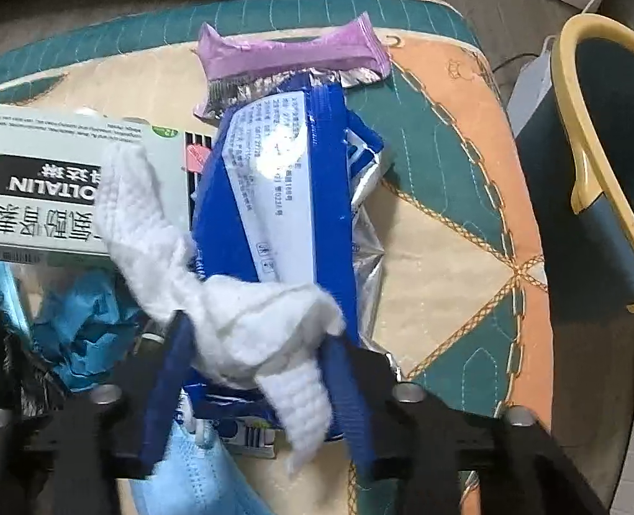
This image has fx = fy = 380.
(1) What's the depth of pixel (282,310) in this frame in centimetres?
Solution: approx. 10.8 cm
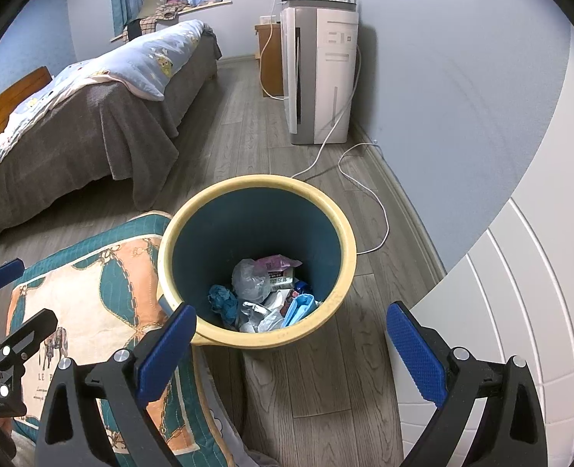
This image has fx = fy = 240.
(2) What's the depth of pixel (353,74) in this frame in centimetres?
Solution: approx. 69.6 cm
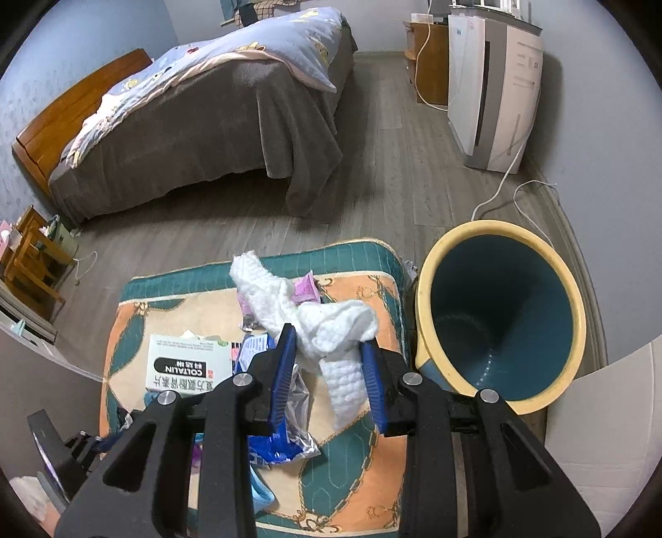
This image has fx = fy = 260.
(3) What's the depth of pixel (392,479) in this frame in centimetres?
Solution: approx. 19.3 cm
